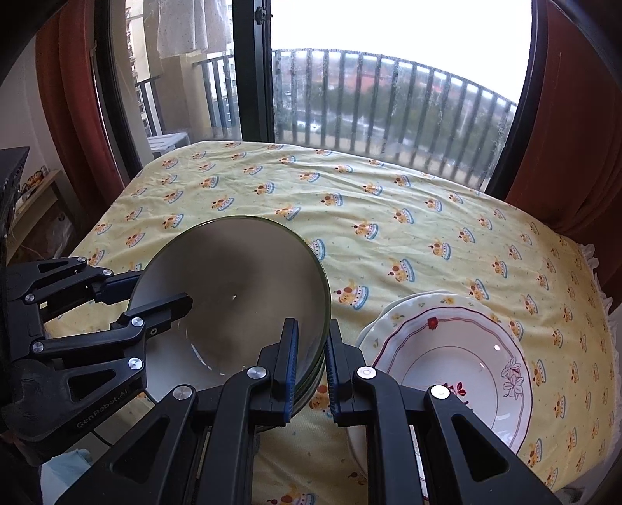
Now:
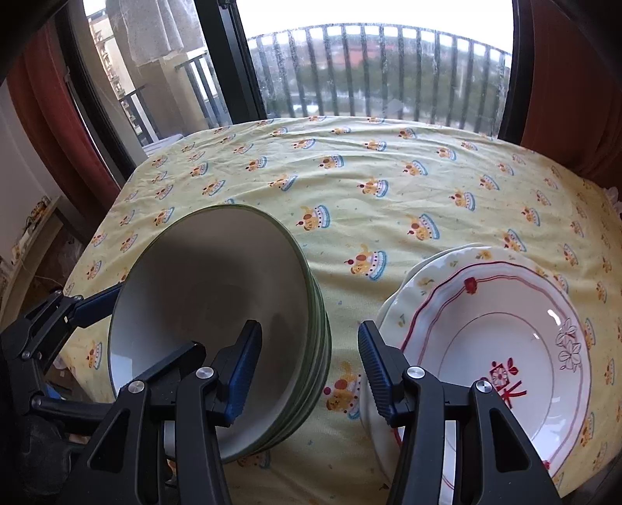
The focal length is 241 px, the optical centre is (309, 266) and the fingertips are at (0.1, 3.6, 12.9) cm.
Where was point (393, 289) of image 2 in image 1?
[371, 319]
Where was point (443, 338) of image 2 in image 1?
[406, 361]
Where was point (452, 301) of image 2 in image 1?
[416, 333]
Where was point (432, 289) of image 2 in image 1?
[402, 322]
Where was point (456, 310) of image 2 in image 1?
[418, 341]
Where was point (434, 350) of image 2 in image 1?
[398, 369]
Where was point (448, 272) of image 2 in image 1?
[416, 311]
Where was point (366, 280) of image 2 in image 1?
[350, 309]
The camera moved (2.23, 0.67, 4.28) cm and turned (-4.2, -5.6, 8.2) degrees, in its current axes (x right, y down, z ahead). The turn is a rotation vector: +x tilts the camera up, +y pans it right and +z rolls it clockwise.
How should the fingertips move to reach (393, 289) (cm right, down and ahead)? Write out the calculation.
Same point in image 1: (371, 319)
Lens distortion: small
Corrected for the turn = (371, 319) rotated by (4.2, 5.6, -8.2) degrees = (402, 291)
Disparity in x = 402 - 393 = 9 px, too small to triangulate
Depth by eye ≈ 18.5 cm
Right of the camera ≈ 6.7 cm
Down from the camera ≈ 1.8 cm
From the fingertips = (right, down, depth) - fingertips = (6.7, 1.8, 18.5) - (0.1, 3.6, 12.9) = (6.6, -1.8, 5.6) cm
Would the fingertips close on that exact spot? no
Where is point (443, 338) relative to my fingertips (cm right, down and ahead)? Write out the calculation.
Same point in image 1: (406, 361)
Lens distortion: too large to triangulate
Depth by eye ≈ 12.6 cm
Right of the camera ≈ 8.2 cm
Down from the camera ≈ 4.4 cm
From the fingertips = (right, down, depth) - fingertips = (8.2, 4.4, 12.6) - (0.1, 3.6, 12.9) = (8.1, 0.8, -0.3) cm
Would the fingertips close on that exact spot? no
